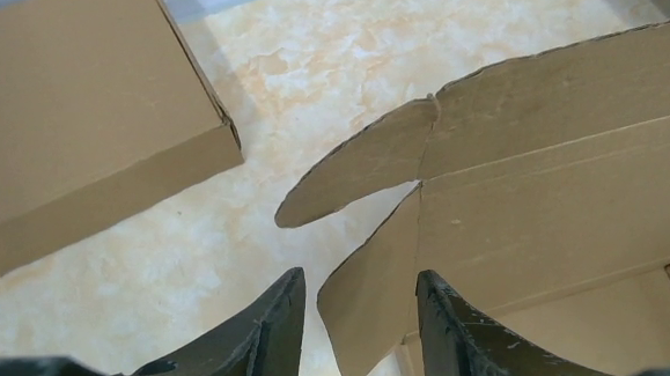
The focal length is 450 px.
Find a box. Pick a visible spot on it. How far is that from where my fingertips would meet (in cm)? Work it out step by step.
Where the fingertips would meet: at (366, 282), depth ≈ 14.9 cm
Box: at (107, 118), depth ≈ 34.8 cm
Forward = object depth − fingertip depth = 34.8 − 14.9 = 19.9 cm
Right of the fingertips ≈ -20.0 cm
Down from the fingertips ≈ -10.1 cm
Straight-line distance = √(forward² + right² + down²) = √(19.9² + (-20.0)² + (-10.1)²) = 30.0 cm
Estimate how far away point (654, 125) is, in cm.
18.7
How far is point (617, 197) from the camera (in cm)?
23.7
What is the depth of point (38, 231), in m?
0.345
